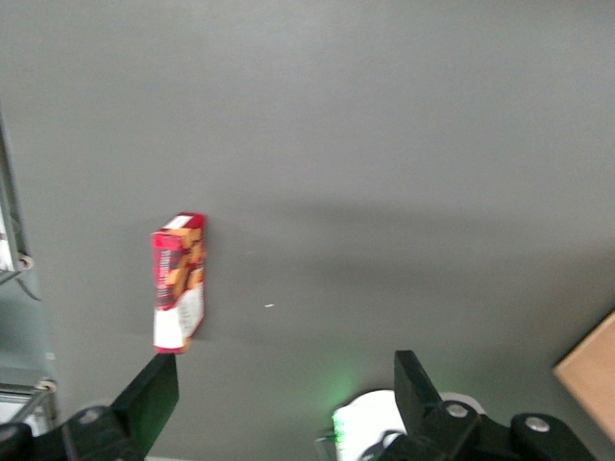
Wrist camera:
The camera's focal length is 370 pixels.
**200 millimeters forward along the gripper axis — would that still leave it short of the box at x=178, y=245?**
yes

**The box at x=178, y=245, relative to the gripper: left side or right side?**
left

